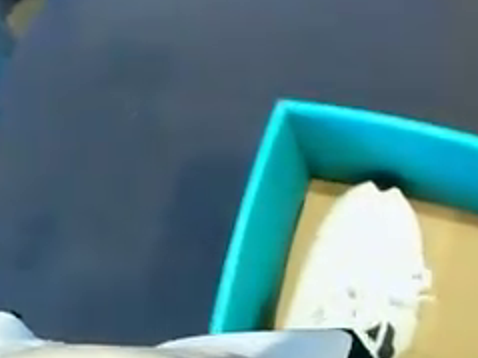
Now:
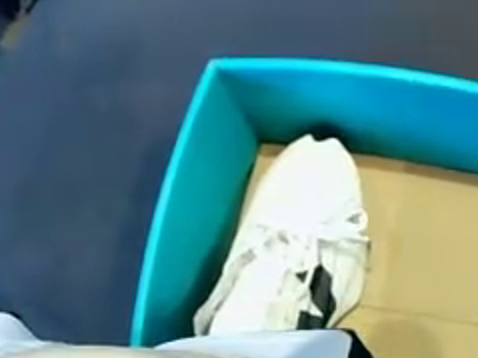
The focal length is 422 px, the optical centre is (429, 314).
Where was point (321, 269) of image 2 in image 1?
[388, 325]
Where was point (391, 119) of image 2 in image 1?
[455, 174]
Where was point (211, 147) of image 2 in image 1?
[276, 190]
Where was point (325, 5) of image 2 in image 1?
[373, 31]
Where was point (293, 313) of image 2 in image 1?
out of view
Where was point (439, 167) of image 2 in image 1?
out of view
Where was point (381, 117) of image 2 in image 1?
[445, 172]
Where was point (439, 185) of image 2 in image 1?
out of view
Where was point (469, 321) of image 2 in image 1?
out of view
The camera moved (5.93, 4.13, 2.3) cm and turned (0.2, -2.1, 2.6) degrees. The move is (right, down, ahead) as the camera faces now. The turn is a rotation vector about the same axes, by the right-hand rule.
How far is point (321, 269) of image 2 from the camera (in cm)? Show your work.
Same point in image 1: (388, 325)
Lens distortion: small
Without the rotation = (388, 325) rotated by (-0.2, 2.1, -2.6) degrees = (404, 328)
Parallax in x = 404 - 321 = 83 px
Pixels from centre = 404 - 429 = -25 px
Depth = (focal length * move right - pixels from centre * move ahead) / parallax = (422 * 5.93 - (-25) * 2.3) / 83 = (2502.46 - (-57.5)) / 83 = 2559.96 / 83 = 30.8 cm
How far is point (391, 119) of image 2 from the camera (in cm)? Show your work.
Same point in image 1: (455, 174)
Lens distortion: too large to triangulate
Depth: about 31.3 cm
